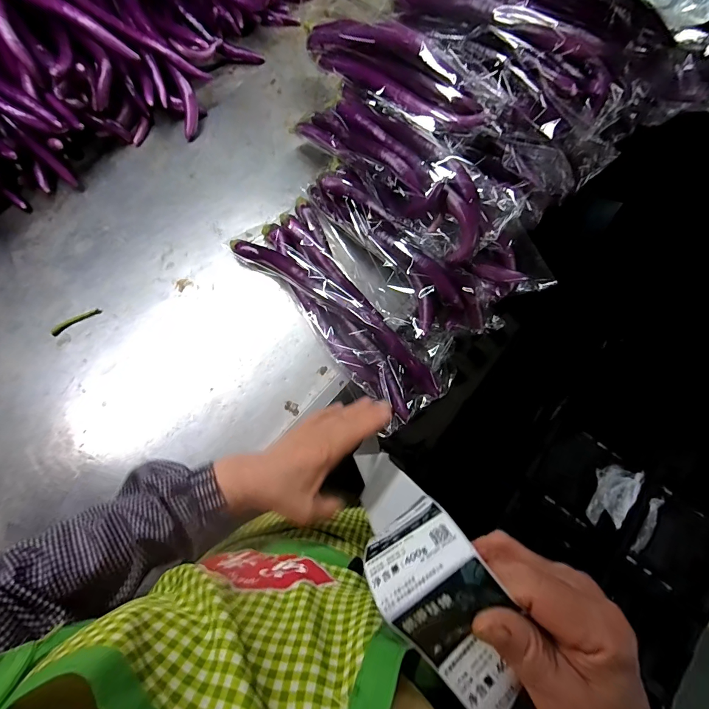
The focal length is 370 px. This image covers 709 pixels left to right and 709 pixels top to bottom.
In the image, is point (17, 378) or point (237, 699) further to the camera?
point (17, 378)

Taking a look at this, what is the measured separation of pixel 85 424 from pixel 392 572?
1.747 feet

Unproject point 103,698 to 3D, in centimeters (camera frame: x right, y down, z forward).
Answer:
(-10.6, 14.4, 15.2)

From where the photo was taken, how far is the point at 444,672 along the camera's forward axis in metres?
0.21

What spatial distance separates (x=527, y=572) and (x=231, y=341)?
1.612 feet

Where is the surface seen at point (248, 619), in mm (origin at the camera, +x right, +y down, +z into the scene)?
(-70, 173, 240)

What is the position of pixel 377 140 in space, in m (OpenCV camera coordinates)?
(0.033, -0.322, 0.550)

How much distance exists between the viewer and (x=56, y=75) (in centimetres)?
52.7

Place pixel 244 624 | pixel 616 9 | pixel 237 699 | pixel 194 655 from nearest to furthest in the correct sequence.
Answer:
1. pixel 237 699
2. pixel 194 655
3. pixel 244 624
4. pixel 616 9

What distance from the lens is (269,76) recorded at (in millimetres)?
727

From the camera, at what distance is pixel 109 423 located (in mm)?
543

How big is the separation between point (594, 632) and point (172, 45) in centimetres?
96.7

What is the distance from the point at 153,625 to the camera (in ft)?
0.68

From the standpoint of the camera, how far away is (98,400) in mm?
546

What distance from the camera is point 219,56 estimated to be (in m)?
0.72

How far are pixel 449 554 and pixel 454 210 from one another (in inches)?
16.99

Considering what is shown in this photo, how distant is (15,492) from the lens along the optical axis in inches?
20.08

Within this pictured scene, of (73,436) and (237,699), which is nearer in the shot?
(237,699)

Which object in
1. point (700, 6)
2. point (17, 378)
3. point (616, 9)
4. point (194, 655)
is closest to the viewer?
point (194, 655)

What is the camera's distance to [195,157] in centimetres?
67.4

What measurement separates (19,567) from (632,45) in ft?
2.77

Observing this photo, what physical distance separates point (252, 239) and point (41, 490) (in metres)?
0.49

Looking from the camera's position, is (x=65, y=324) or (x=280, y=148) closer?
(x=65, y=324)
